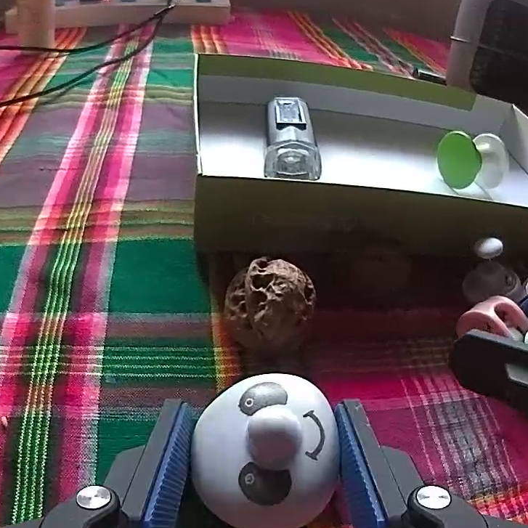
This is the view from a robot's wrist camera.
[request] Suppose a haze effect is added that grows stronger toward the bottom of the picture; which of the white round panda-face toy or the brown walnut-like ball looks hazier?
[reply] The white round panda-face toy.
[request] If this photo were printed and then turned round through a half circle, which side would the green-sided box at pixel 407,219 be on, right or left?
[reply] Left.
